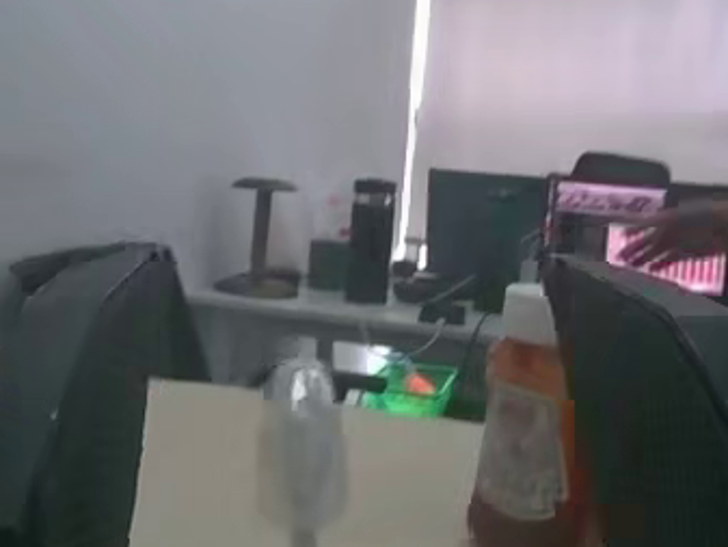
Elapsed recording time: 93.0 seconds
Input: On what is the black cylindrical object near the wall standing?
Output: The black cylindrical object is standing on the desk.
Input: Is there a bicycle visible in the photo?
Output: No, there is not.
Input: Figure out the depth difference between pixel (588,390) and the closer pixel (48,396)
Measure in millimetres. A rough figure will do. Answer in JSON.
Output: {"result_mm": 30}
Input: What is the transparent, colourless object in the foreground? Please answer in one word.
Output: Bottle
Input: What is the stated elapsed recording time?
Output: The stated elapsed recording time is 93.0 seconds.
